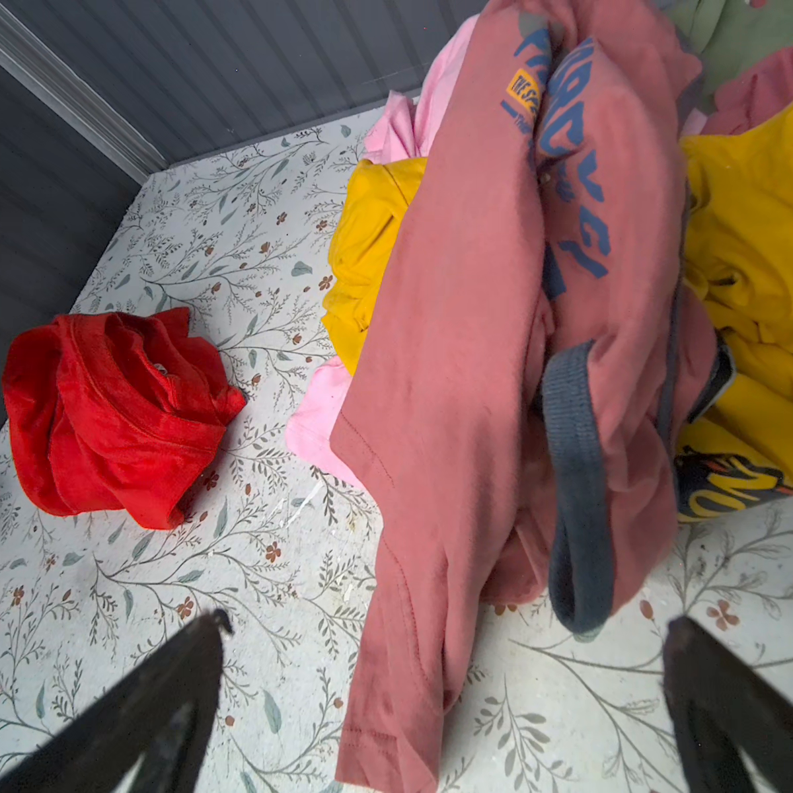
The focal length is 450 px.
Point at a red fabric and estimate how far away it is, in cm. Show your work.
Position in the image: (116, 425)
Edges: (118, 313), (132, 516)
Size in the image = sqrt((132 - 118)^2 + (516 - 313)^2) = 203 px
Actual size: about 16.8 cm
Distance from the camera = focal length * actual size / size in the image = 450 * 16.8 / 203 = 37.2 cm
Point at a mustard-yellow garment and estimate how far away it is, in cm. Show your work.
Position in the image: (380, 186)
Edges: (331, 338), (391, 163)
Size in the image = sqrt((391 - 331)^2 + (338 - 163)^2) = 185 px
Actual size: about 13.9 cm
Distance from the camera = focal length * actual size / size in the image = 450 * 13.9 / 185 = 33.8 cm
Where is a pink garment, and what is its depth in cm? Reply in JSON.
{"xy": [310, 425], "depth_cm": 35.9}
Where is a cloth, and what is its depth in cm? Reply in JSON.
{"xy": [442, 436], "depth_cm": 20.9}
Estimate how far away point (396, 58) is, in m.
0.523
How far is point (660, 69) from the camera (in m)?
0.239
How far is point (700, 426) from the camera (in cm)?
19.3
